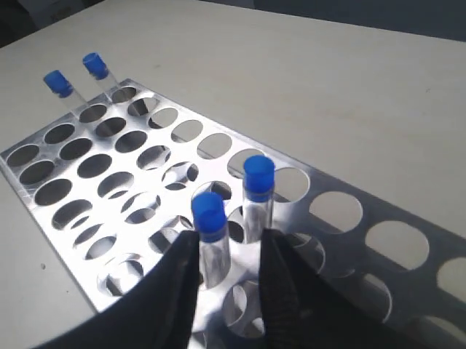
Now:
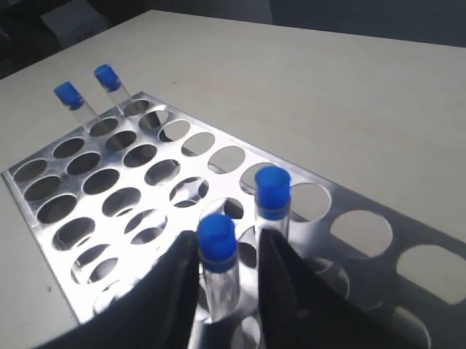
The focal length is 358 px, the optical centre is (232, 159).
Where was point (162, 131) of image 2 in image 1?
[150, 118]
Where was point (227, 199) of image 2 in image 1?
[216, 182]
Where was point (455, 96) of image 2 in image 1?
[425, 85]
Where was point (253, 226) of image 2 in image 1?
[240, 206]
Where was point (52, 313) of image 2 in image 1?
[45, 291]
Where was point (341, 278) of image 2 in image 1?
[318, 251]
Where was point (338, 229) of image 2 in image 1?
[316, 209]
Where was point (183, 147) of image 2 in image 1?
[173, 134]
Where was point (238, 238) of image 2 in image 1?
[227, 217]
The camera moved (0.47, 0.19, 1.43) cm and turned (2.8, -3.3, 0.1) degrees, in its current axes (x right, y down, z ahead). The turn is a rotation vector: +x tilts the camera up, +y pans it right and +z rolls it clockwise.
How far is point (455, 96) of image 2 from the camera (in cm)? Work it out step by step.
In image 1: (425, 85)
Lens distortion: small
Without the rotation = (425, 85) rotated by (-2.8, 3.3, -0.1) degrees = (450, 101)
Shift in x = 450 − 455 = -5 px, too small to triangulate
Estimated depth ≈ 32.3 cm
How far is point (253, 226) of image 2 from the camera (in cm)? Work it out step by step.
In image 1: (240, 206)
Lens distortion: small
Without the rotation = (240, 206) rotated by (-2.8, 3.3, -0.1) degrees = (261, 224)
Shift in x = 261 − 253 = 8 px, too small to triangulate
Estimated depth ≈ 15.3 cm
